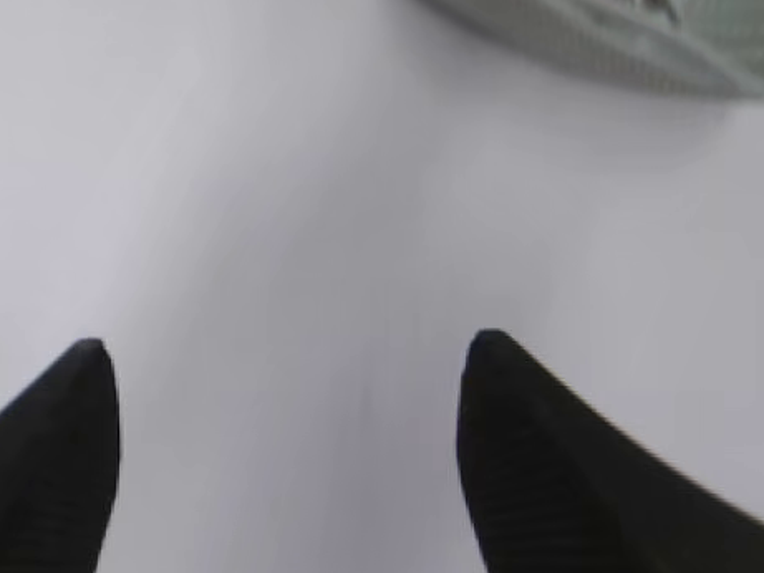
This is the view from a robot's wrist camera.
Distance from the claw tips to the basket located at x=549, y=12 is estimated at 15.0 centimetres.
